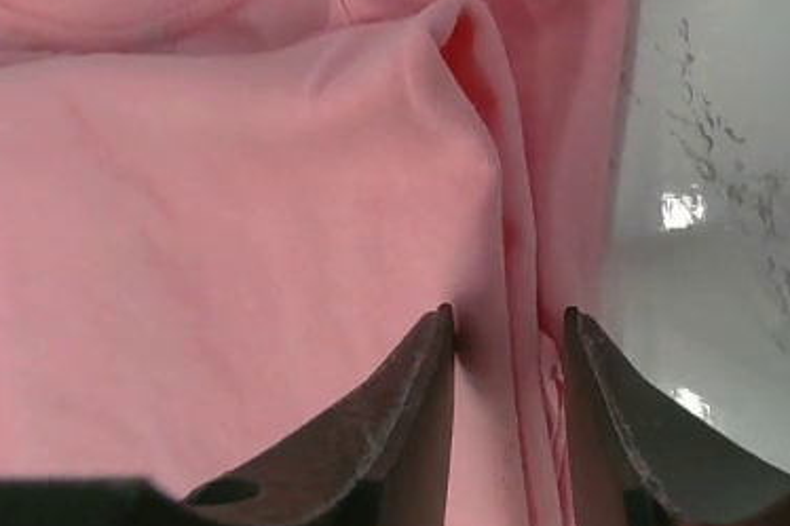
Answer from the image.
What depth would a depth sensor at the camera report for the shirt at [205, 199]?
(1) 32.8 cm
(2) 58.0 cm
(3) 18.5 cm
3
How much left-right adjustment before the fingers are lined up with the shirt at [205, 199]?
(1) left 6.8 cm
(2) right 6.8 cm
1
